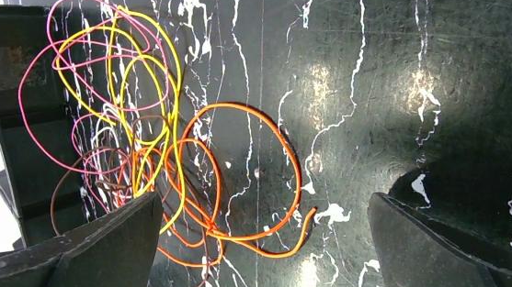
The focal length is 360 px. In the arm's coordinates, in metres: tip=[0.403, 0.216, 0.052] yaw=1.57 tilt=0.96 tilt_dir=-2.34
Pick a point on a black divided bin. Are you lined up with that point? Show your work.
Black divided bin: at (8, 33)
Spot straight below the gripper: (323, 176)
Offset right in the picture ≈ -0.375 m
Offset up in the picture ≈ 0.084 m
Picture right, in the arm's axes = (cos(yaw), sin(yaw)) = (cos(1.57), sin(1.57)) = (0.001, 1.000)
Picture up, in the arm's axes = (-sin(yaw), cos(yaw)) = (-1.000, 0.001)
Move = offset right * picture right + offset up * picture up = -0.375 * (0.001, 1.000) + 0.084 * (-1.000, 0.001) = (-0.084, -0.375) m
New position = tip + move = (0.403, 0.216) + (-0.084, -0.375) = (0.319, -0.159) m
Distance to move = sqrt((-0.084)^2 + (-0.375)^2) = 0.384 m
Lined up (within 0.02 m)? 0.384 >= 0.02, so no
